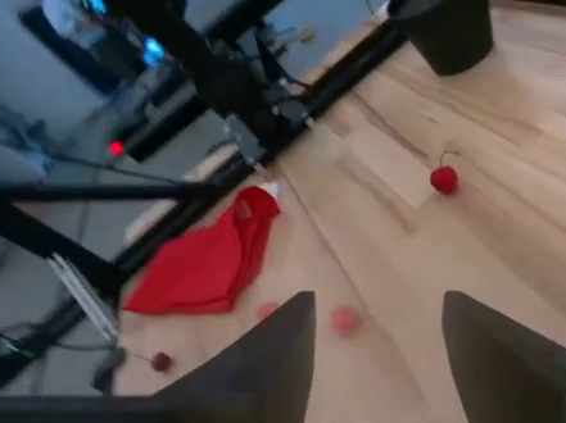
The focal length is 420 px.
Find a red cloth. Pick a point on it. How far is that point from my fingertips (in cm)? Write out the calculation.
Where the fingertips would meet: pixel (386, 305), depth ≈ 10.9 cm
Red cloth: pixel (204, 267), depth ≈ 54.7 cm
Forward = object depth − fingertip depth = 54.7 − 10.9 = 43.8 cm
Right of the fingertips ≈ -19.7 cm
Down from the fingertips ≈ 2.4 cm
Distance = √(forward² + right² + down²) = √(43.8² + (-19.7)² + 2.4²) = 48.1 cm
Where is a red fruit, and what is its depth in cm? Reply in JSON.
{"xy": [444, 174], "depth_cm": 40.3}
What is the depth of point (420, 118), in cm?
51.3
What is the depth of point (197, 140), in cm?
93.1
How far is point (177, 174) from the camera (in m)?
0.871
